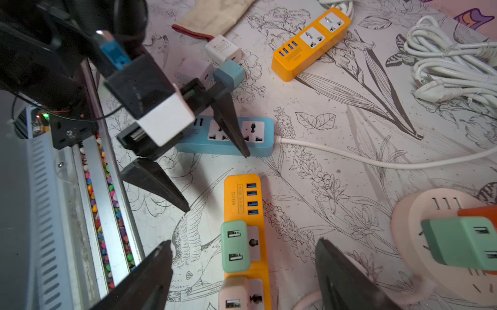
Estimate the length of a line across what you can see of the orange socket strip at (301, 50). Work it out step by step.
Actual size: about 16.4 cm
Edge pixels: (274, 72), (346, 16)
Size in the image = sqrt((346 - 274)^2 + (72 - 16)^2) = 91 px
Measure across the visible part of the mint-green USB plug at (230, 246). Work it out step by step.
Actual size: about 2.5 cm
Edge pixels: (221, 247), (248, 245)
Size in the image = sqrt((248 - 221)^2 + (247 - 245)^2) = 27 px
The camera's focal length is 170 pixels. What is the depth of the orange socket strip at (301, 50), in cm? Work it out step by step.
Depth = focal length * actual size / size in the image = 170 * 16.4 / 91 = 30.6 cm
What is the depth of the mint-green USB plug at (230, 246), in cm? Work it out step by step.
Depth = focal length * actual size / size in the image = 170 * 2.5 / 27 = 15.7 cm
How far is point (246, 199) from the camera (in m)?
0.223
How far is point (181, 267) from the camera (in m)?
0.226
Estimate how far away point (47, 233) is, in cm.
25.1
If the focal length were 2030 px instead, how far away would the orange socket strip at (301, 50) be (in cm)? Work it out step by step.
Depth = focal length * actual size / size in the image = 2030 * 16.4 / 91 = 365.8 cm
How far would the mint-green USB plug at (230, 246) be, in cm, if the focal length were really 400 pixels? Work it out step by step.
Depth = focal length * actual size / size in the image = 400 * 2.5 / 27 = 37.0 cm
